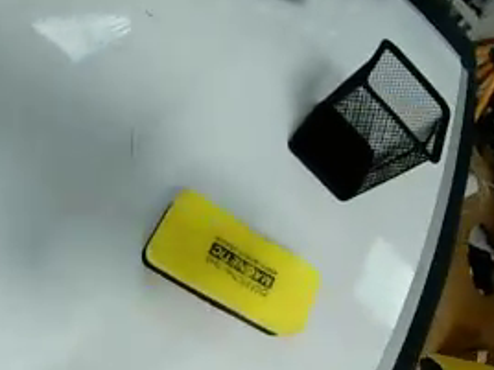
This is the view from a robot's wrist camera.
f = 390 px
For the yellow eraser, the width is 5.0 centimeters.
